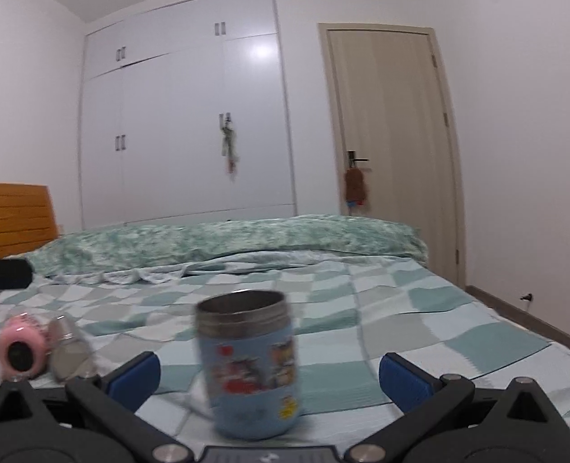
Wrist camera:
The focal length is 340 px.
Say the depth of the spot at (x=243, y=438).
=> roughly 23 centimetres
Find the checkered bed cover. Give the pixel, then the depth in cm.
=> (x=428, y=334), 40 centimetres
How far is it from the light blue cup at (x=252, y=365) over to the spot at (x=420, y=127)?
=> roughly 238 centimetres
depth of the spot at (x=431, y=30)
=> roughly 215 centimetres
